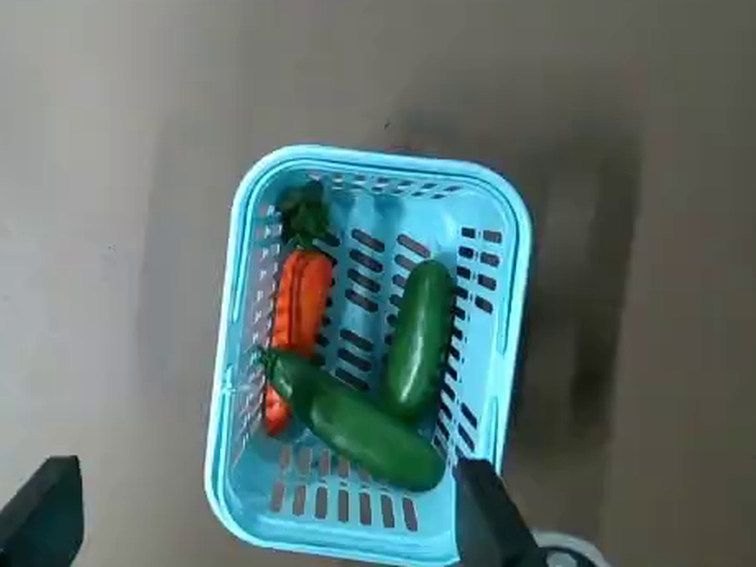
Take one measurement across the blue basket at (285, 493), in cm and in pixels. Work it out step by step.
Actual span ≈ 27.1 cm
Edge pixels: (340, 556), (390, 155)
Span in pixels = √((390 - 340)² + (556 - 155)²) = 404 px
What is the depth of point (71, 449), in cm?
59.7
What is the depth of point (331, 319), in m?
0.578
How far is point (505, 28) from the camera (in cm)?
56.1
